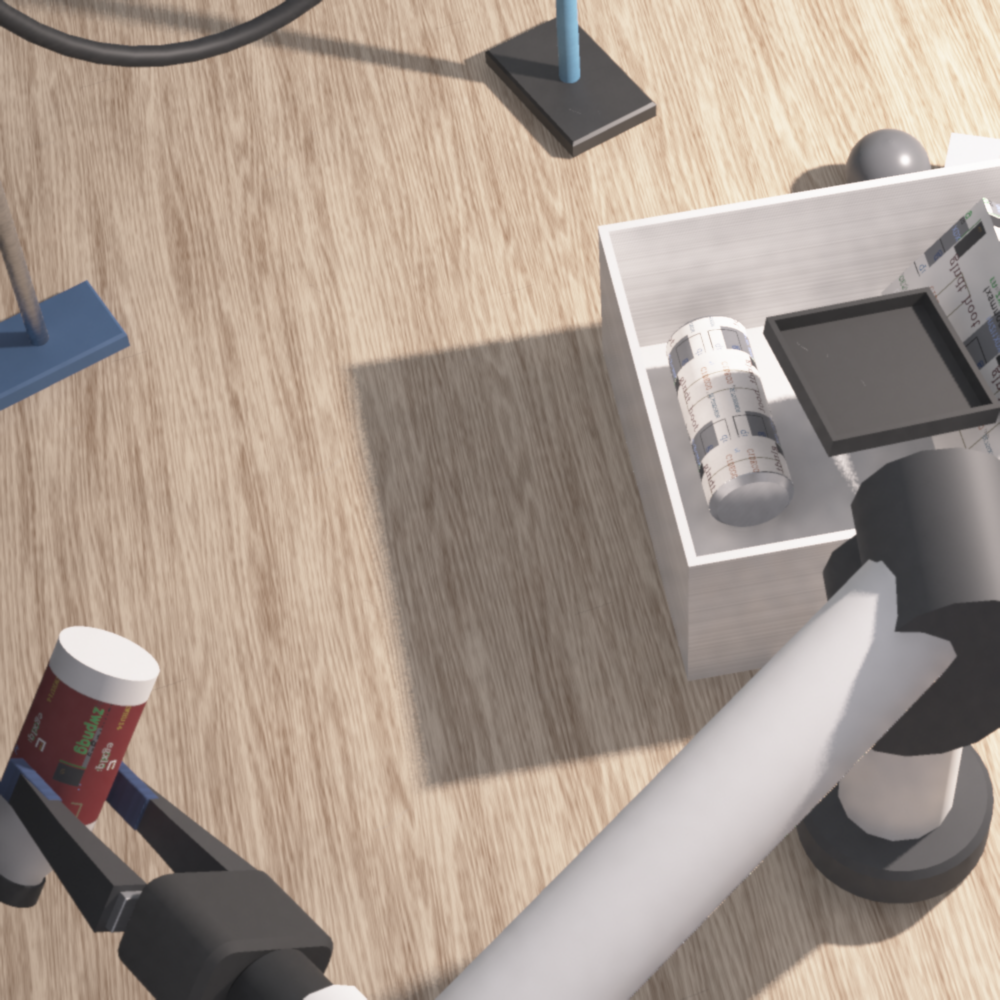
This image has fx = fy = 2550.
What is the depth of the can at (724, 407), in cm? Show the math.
True size ≈ 14.0 cm
Edges: (699, 317), (758, 524)
Size in pixels = √((758 - 699)² + (524 - 317)²) = 215 px
Depth = focal length · true size / size in pixels = 2550 · 14.0 / 215 = 166.0 cm
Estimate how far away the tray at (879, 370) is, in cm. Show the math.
True size ≈ 11.2 cm
Edges: (792, 388), (968, 352)
Size in pixels = √((968 - 792)² + (388 - 352)²) = 180 px
Depth = focal length · true size / size in pixels = 2550 · 11.2 / 180 = 158.7 cm
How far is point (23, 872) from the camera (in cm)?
134.4
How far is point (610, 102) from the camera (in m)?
1.777
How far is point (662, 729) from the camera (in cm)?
149.3
